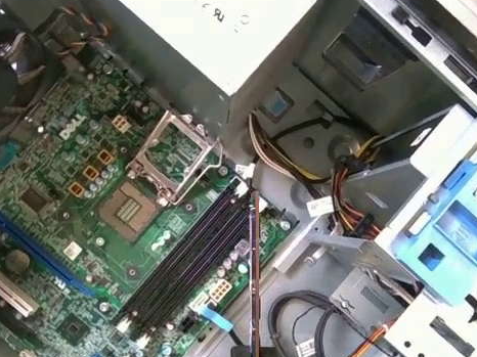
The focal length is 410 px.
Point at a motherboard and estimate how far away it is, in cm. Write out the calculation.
Pixel: (97, 250)
Edges: (11, 347), (204, 133)
Size in pixels = sqrt((204 - 11)^2 + (347 - 133)^2) = 288 px
Real size: about 25.0 cm
Distance = focal length * real size / size in pixels = 410 * 25.0 / 288 = 35.6 cm
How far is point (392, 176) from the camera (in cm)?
24.5
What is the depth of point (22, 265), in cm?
34.2
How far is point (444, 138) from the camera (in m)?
0.213
